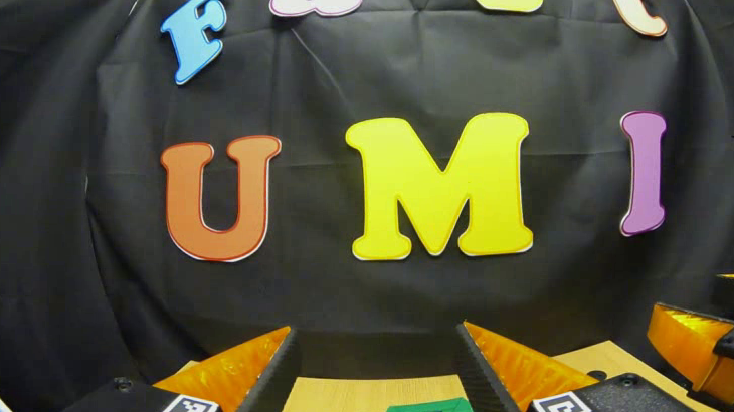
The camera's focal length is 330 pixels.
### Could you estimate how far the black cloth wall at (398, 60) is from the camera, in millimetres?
about 340 millimetres

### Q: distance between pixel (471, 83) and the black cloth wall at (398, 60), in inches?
about 3.6 inches

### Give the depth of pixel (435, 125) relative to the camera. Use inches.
about 13.5 inches

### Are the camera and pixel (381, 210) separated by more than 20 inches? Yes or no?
no

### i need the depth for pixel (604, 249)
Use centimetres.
about 34.1 centimetres

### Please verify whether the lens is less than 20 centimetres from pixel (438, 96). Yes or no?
no

